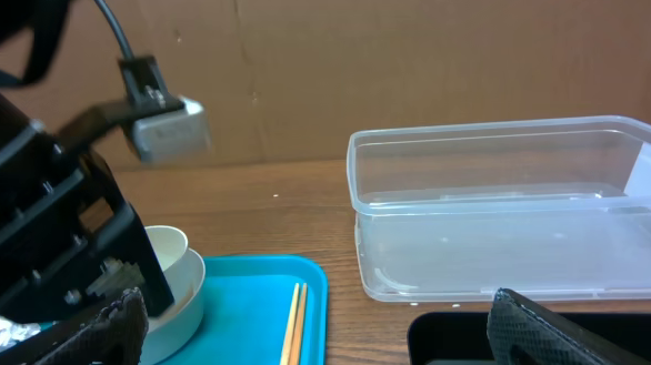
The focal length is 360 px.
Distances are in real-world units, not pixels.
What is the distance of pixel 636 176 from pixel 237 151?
563mm

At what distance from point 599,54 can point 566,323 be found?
2.052 feet

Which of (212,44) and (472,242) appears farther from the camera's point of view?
(212,44)

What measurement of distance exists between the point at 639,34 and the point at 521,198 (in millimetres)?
311

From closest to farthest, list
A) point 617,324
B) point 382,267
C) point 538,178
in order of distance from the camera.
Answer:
1. point 617,324
2. point 382,267
3. point 538,178

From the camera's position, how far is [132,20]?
1.778ft

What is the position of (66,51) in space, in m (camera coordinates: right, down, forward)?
(-0.428, -0.217, 0.574)

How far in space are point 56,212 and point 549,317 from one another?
0.192m

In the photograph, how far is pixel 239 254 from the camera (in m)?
0.423

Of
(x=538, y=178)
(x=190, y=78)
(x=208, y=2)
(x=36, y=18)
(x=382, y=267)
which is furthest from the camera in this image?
(x=190, y=78)

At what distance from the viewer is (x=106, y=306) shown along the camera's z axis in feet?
0.258

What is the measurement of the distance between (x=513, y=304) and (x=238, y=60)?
56.0cm

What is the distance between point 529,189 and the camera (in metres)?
0.478

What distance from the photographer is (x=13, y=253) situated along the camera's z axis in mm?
155

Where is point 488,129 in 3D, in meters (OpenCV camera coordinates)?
(0.191, -0.063, 0.425)

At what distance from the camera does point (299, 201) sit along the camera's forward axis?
521mm

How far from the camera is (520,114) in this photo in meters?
0.588

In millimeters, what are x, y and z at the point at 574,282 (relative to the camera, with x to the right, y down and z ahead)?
(229, 92, 337)

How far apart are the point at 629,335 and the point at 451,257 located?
150 mm

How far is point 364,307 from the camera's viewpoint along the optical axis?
335 mm

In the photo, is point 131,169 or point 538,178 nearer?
point 538,178

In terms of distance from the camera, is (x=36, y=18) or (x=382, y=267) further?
(x=382, y=267)

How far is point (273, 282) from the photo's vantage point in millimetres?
371
